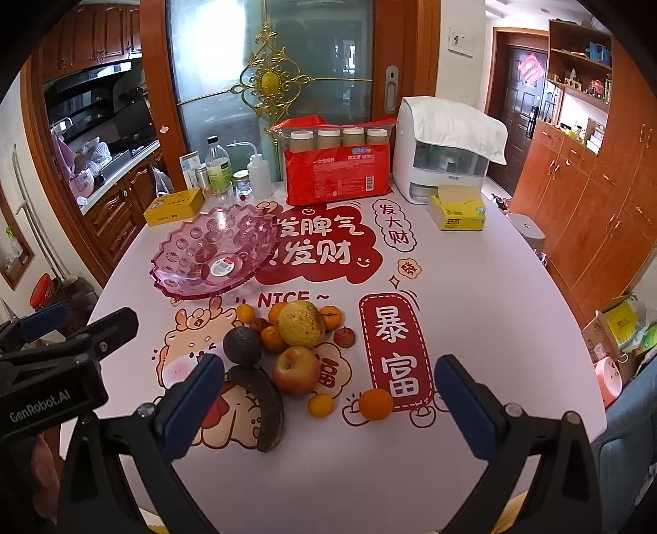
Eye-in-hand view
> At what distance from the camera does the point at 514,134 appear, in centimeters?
Around 195.1 centimeters.
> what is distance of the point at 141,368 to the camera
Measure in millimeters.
Around 335 millimeters.
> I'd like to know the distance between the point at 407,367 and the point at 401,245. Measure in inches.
Around 11.1 inches.
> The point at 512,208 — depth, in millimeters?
Around 1787 millimeters.
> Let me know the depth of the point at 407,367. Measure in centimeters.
Around 35.1 centimeters.
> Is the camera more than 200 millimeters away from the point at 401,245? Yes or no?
Yes.
